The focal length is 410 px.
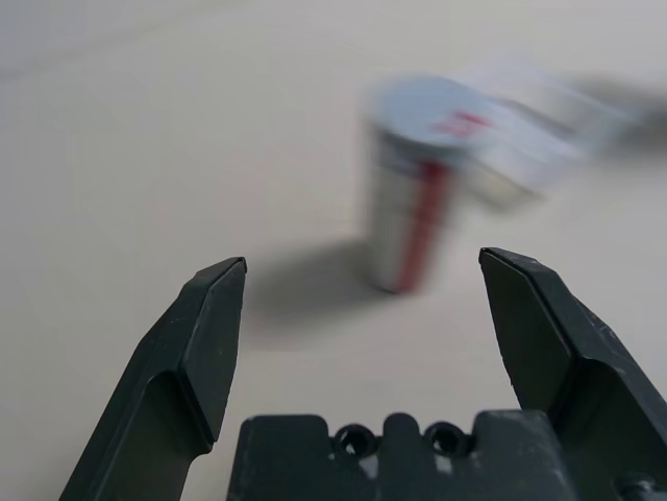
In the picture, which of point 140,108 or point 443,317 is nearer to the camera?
point 443,317

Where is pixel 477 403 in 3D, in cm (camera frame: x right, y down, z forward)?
(7.2, 7.7, 20.8)

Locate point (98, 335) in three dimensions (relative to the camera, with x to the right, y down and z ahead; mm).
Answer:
(-134, 47, 230)

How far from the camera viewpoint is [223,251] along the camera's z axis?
267 millimetres

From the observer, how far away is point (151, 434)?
7.3cm

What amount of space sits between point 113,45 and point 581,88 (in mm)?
468

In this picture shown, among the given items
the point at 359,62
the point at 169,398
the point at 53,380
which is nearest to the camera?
the point at 169,398

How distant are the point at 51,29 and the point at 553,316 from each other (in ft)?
1.84

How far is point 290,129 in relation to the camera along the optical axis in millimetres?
342

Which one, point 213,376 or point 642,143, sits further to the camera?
point 642,143

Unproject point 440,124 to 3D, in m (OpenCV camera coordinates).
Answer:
(0.041, -0.050, 0.162)

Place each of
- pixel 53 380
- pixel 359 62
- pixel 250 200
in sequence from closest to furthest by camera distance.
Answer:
pixel 53 380 → pixel 250 200 → pixel 359 62

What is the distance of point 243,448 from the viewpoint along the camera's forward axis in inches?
2.44

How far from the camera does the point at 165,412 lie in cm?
7.8

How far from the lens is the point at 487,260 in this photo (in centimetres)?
11.8

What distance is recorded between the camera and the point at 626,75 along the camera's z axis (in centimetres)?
40.2

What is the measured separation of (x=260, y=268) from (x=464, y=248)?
0.13 metres

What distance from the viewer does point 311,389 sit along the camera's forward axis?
0.697 ft

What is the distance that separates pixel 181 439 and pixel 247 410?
0.428 feet

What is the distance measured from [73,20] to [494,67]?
1.501ft

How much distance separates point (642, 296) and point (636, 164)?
0.13 m

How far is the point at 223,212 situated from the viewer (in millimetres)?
287

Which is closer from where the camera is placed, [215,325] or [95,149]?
[215,325]
